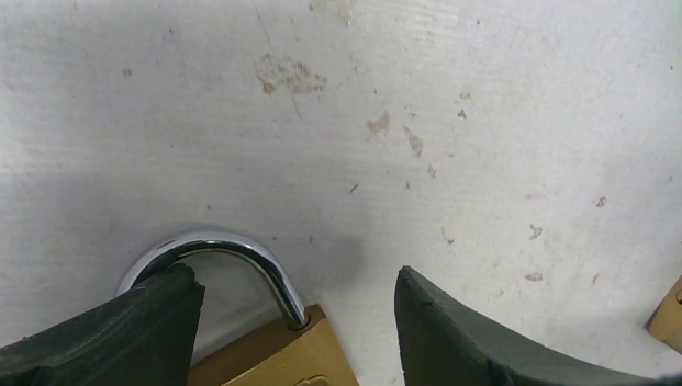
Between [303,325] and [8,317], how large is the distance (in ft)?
0.294

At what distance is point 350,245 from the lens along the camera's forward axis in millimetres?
171

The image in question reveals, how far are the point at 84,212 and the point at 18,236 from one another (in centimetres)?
1.8

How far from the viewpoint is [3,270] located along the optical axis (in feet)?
0.408

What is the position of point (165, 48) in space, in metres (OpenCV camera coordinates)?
(-0.047, -0.038, 0.125)

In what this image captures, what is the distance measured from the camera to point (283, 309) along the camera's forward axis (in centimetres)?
15.9

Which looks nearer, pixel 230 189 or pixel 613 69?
pixel 230 189

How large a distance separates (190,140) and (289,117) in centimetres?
3.0

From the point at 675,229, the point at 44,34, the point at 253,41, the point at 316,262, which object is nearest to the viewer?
the point at 44,34

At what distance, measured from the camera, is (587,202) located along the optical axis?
21.7cm

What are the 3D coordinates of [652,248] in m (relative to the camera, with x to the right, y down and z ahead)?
(0.159, 0.029, 0.251)

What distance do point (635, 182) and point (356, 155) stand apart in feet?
0.477

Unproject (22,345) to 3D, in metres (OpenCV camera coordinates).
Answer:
(-0.057, 0.027, 0.079)

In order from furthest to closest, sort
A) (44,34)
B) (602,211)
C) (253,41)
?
(602,211) → (253,41) → (44,34)

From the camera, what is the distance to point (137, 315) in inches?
3.78

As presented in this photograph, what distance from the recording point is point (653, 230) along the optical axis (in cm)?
24.5

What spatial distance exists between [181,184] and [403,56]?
8.0 cm

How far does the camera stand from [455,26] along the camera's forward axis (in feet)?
0.524

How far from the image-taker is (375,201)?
0.169 m

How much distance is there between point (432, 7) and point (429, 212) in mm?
71

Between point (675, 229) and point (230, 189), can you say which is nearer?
point (230, 189)

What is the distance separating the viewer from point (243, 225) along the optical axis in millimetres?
151

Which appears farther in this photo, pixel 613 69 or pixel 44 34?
pixel 613 69
